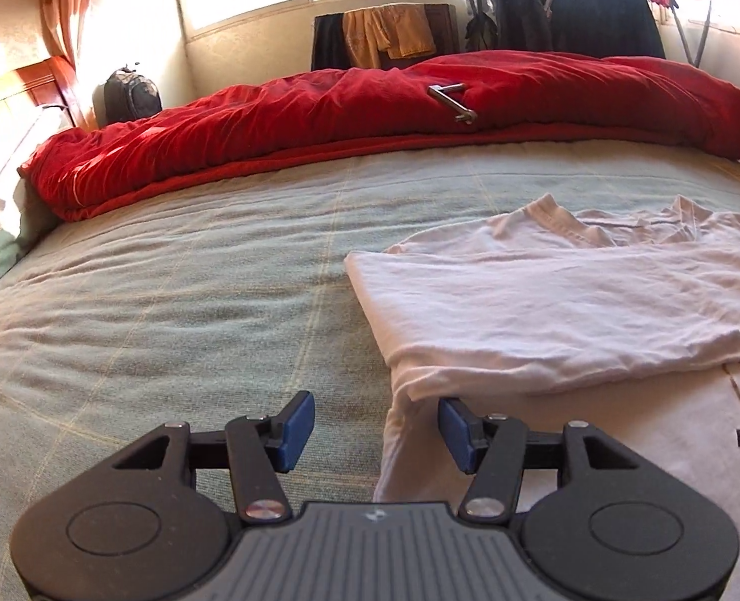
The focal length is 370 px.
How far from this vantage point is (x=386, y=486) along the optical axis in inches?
5.11

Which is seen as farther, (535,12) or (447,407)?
(535,12)

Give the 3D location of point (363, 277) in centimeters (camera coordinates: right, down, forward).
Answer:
(-0.4, -1.5, 24.1)

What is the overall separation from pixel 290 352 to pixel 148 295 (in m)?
0.18

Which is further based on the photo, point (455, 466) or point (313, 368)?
point (313, 368)

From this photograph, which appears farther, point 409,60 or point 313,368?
point 409,60

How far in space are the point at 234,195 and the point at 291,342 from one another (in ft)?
1.16

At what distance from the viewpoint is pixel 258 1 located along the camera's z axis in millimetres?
1641

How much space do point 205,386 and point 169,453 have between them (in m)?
0.14

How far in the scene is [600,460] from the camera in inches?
2.80

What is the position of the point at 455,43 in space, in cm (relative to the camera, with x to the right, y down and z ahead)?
(38.8, -119.4, 139.9)

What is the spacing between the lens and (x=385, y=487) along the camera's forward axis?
0.13 m

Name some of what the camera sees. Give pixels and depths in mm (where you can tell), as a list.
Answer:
- wooden headboard (44, 90)
- white T-shirt (555, 320): 181 mm
- bed (189, 295): 293 mm

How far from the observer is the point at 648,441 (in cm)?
12.4

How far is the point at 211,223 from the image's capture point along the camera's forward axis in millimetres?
421

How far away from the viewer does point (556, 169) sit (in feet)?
1.33

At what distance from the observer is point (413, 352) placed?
0.16 metres

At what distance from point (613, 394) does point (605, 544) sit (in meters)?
0.13
